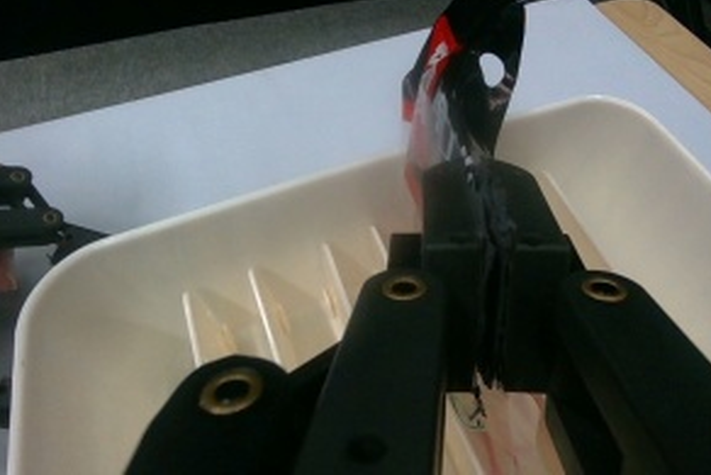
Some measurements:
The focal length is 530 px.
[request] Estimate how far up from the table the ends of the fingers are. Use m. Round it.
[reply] The tool tip's height over the table is 0.15m.
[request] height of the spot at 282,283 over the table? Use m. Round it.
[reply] The spot at 282,283 is 0.04m above the table.
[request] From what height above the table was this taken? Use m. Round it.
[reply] The lens's height over the table is 0.24m.
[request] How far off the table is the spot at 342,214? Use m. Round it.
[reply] Measured up from the table, the spot at 342,214 is at 0.07m.
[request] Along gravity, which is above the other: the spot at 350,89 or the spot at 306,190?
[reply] Of the spot at 350,89 and the spot at 306,190, the spot at 306,190 is higher.
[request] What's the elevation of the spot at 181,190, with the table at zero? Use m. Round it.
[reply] The spot at 181,190 is 0.00m above the table.
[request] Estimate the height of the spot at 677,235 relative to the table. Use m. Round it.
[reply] The spot at 677,235 is 0.06m above the table.
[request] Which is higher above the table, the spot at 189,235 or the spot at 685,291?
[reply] The one that's higher is the spot at 189,235.
